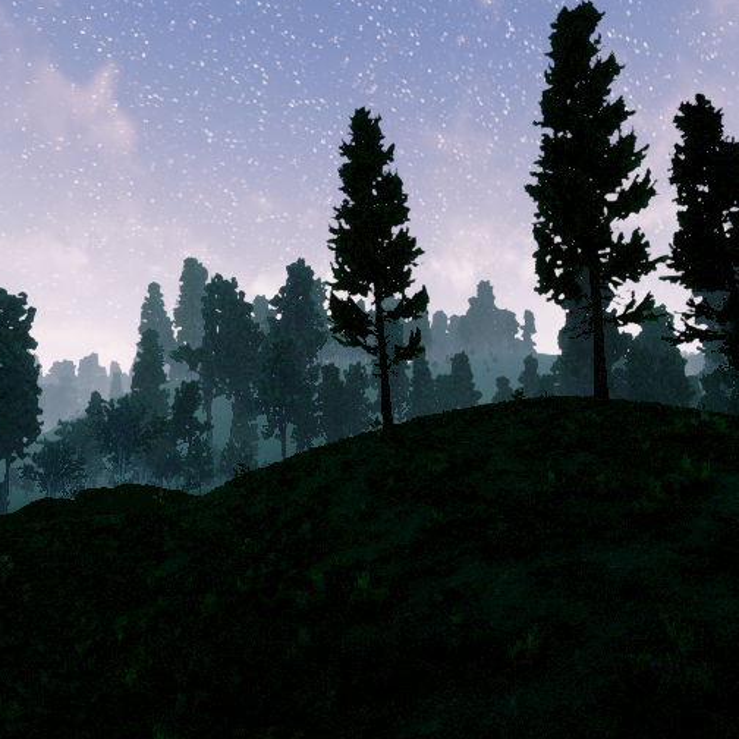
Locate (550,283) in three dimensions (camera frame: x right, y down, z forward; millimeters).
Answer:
(6933, -3290, 17344)

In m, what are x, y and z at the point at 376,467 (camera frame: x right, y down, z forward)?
(0.25, 3.09, 15.26)

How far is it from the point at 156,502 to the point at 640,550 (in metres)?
21.8

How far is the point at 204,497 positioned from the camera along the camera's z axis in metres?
19.8

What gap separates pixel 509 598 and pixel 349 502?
8710mm

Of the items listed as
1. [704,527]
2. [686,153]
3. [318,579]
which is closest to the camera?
[704,527]

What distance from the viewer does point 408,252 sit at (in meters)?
21.2

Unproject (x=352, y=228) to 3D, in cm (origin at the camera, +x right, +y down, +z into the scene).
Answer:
(-75, -658, 2147)

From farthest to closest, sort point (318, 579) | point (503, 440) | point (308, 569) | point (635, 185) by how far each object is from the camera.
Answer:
1. point (635, 185)
2. point (503, 440)
3. point (308, 569)
4. point (318, 579)

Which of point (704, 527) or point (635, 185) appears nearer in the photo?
point (704, 527)

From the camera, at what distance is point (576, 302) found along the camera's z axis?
17.9m

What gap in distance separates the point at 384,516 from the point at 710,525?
281 inches

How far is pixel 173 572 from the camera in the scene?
44.3ft

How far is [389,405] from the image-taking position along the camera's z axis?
849 inches

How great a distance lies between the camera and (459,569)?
6.90 m

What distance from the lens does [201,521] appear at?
1725 centimetres

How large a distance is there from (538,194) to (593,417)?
9300mm

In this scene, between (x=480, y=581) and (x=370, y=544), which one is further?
(x=370, y=544)

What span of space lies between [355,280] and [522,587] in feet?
57.4

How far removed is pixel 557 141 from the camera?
17024mm

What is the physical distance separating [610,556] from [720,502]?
2292 mm

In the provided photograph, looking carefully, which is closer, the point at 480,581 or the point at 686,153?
the point at 480,581

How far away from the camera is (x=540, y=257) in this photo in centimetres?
1809
